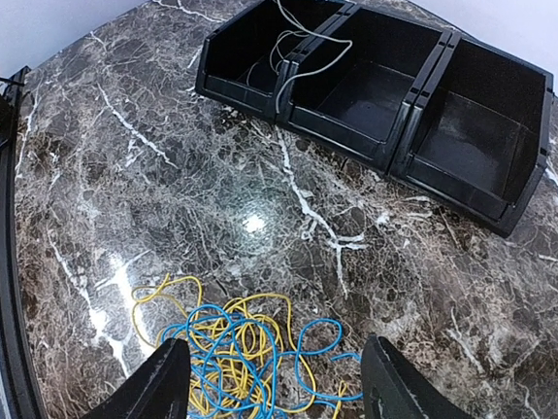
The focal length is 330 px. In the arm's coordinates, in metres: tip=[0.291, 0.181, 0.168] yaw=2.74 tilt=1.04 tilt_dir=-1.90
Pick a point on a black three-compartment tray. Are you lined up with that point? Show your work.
Black three-compartment tray: pixel (424, 103)
Going straight down, the gripper lands at: (301, 371)
Offset right in the picture ≈ 0.111 m
Offset up in the picture ≈ 0.183 m
Picture right, in the arm's axes = (cos(yaw), sin(yaw)) = (cos(2.74), sin(2.74)) = (-0.920, 0.391)
Picture up, in the arm's axes = (-sin(yaw), cos(yaw)) = (-0.391, -0.920)
Move = offset right * picture right + offset up * picture up = 0.111 * (-0.920, 0.391) + 0.183 * (-0.391, -0.920) = (-0.174, -0.125) m
Target = tip + move = (0.291, 0.181) + (-0.174, -0.125) = (0.117, 0.056) m
Distance to move = sqrt((-0.174)^2 + (-0.125)^2) = 0.214 m
Lined up (within 0.02 m)? 0.214 >= 0.02, so no
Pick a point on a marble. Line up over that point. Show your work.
Marble: pixel (146, 181)
Going straight down, the gripper lands at: (301, 371)
Offset right in the picture ≈ -0.166 m
Offset up in the picture ≈ 0.190 m
Picture right, in the arm's axes = (cos(yaw), sin(yaw)) = (cos(2.74), sin(2.74)) = (-0.920, 0.391)
Picture up, in the arm's axes = (-sin(yaw), cos(yaw)) = (-0.391, -0.920)
Move = offset right * picture right + offset up * picture up = -0.166 * (-0.920, 0.391) + 0.190 * (-0.391, -0.920) = (0.078, -0.240) m
Target = tip + move = (0.291, 0.181) + (0.078, -0.240) = (0.369, -0.059) m
Distance to move = sqrt(0.078^2 + (-0.240)^2) = 0.252 m
Already lined up (within 0.02 m)? 0.252 >= 0.02, so no
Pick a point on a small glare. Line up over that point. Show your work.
Small glare: pixel (254, 224)
Going straight down, the gripper lands at: (301, 371)
Offset right in the picture ≈ -0.040 m
Offset up in the picture ≈ 0.131 m
Picture right, in the arm's axes = (cos(yaw), sin(yaw)) = (cos(2.74), sin(2.74)) = (-0.920, 0.391)
Picture up, in the arm's axes = (-sin(yaw), cos(yaw)) = (-0.391, -0.920)
Move = offset right * picture right + offset up * picture up = -0.040 * (-0.920, 0.391) + 0.131 * (-0.391, -0.920) = (-0.014, -0.136) m
Target = tip + move = (0.291, 0.181) + (-0.014, -0.136) = (0.277, 0.045) m
Distance to move = sqrt((-0.014)^2 + (-0.136)^2) = 0.137 m
Already lined up (within 0.02 m)? 0.137 >= 0.02, so no
